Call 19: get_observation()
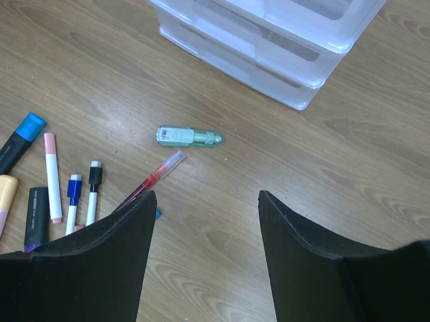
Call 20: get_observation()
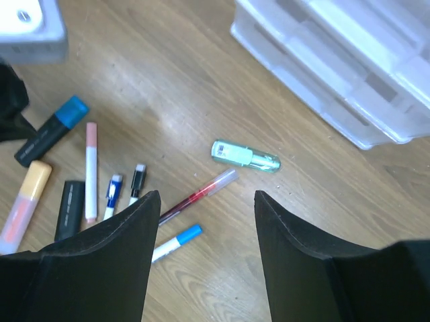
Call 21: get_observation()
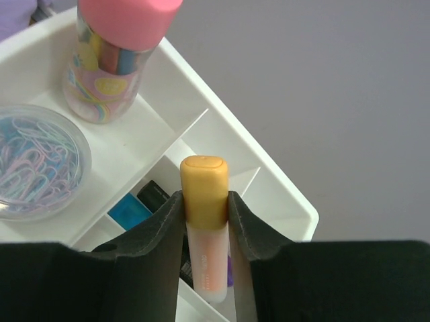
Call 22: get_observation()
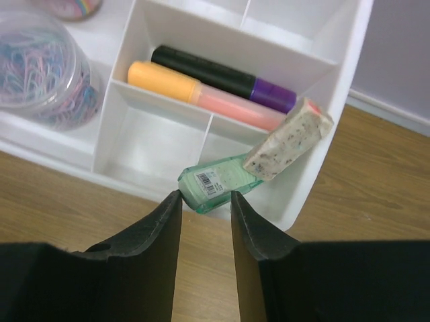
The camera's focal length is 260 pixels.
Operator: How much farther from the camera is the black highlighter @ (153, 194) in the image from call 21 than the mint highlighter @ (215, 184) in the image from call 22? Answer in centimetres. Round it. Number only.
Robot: 5
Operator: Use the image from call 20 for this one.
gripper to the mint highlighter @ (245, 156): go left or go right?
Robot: right
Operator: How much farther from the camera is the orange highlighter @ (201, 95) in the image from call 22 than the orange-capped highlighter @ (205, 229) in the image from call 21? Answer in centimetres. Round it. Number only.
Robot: 2
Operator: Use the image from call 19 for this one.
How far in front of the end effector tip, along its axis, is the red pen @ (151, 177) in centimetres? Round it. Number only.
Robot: 12
